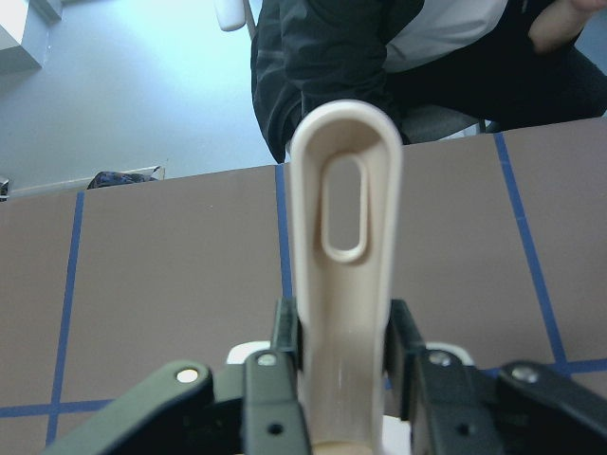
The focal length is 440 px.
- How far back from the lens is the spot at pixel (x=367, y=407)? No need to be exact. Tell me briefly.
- 15cm or so.
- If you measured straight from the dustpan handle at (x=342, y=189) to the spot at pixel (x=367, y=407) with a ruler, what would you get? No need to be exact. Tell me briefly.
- Around 31cm.
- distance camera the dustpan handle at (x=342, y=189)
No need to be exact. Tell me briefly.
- 45cm from the camera.
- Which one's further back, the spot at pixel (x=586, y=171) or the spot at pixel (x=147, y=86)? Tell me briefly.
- The spot at pixel (x=147, y=86) is the farther one.
